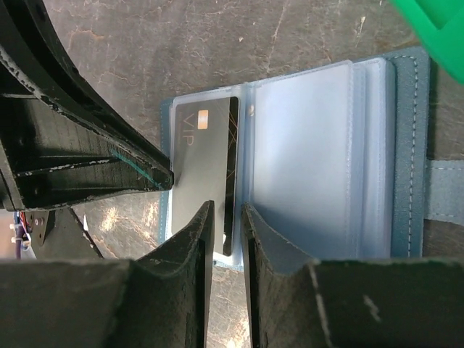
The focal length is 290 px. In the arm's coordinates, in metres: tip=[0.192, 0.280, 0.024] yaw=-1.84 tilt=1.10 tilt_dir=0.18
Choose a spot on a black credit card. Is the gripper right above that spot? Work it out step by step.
Black credit card: pixel (205, 128)
Going straight down, the gripper lands at: (230, 208)
Offset right in the image ~ -0.017 m
Offset up in the image ~ 0.045 m
Image right, in the arm's axes = (cos(yaw), sin(yaw)) = (cos(-1.84), sin(-1.84)) = (-0.266, -0.964)
Image up, in the arm's axes = (-sin(yaw), cos(yaw)) = (0.964, -0.266)
Move = offset right * image right + offset up * image up = -0.017 * (-0.266, -0.964) + 0.045 * (0.964, -0.266) = (0.048, 0.004) m
Goal = tip + move = (0.192, 0.280) + (0.048, 0.004) = (0.240, 0.284) m
Length of the move = sqrt(0.048**2 + 0.004**2) = 0.048 m
Lined up (within 0.02 m)? 0.048 >= 0.02, so no
